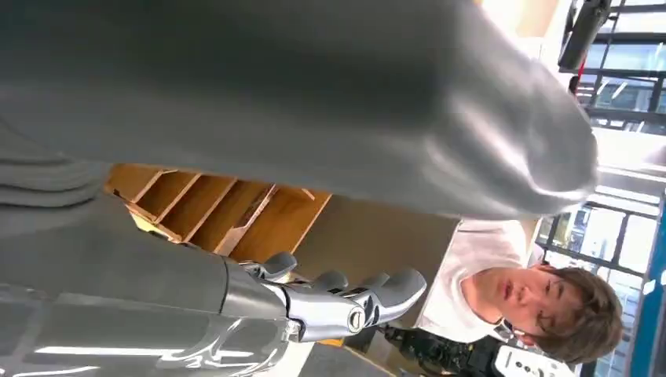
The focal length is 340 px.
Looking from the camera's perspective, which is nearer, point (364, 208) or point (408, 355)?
point (364, 208)

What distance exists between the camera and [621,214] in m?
4.237

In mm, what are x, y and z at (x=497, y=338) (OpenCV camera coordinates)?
(893, 808, 1838)

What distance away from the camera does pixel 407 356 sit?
2012mm

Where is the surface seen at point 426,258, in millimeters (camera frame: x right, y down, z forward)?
(106, 78, 387)

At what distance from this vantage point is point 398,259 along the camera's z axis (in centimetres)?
41.0

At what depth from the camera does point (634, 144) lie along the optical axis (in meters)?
4.248

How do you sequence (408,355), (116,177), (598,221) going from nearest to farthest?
(116,177)
(408,355)
(598,221)

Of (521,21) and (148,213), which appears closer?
(148,213)

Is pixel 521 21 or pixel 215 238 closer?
pixel 215 238

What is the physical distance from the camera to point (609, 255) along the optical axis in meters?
4.203

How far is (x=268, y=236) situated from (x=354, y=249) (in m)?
0.159

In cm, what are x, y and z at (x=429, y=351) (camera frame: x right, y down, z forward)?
(54.9, 91.7, 192.8)

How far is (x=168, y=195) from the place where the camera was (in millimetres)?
268

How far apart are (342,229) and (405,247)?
11.7 centimetres

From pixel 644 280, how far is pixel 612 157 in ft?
5.086

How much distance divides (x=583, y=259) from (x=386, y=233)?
5039 mm

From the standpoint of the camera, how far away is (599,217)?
4.325 metres

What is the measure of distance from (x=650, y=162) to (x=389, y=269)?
541.4 cm

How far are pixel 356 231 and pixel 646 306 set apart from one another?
5.154 metres

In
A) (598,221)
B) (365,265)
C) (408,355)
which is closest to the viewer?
(365,265)

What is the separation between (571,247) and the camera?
4371 millimetres

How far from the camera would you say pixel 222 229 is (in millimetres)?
292
